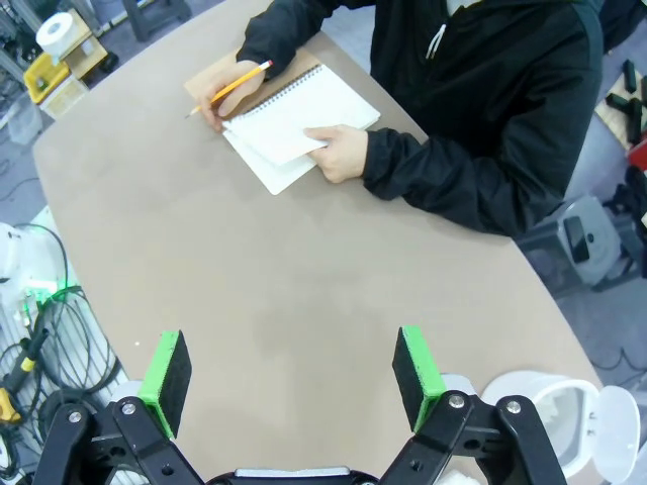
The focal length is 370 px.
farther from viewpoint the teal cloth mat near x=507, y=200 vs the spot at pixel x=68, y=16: Can't see any teal cloth mat
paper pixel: x=288, y=120
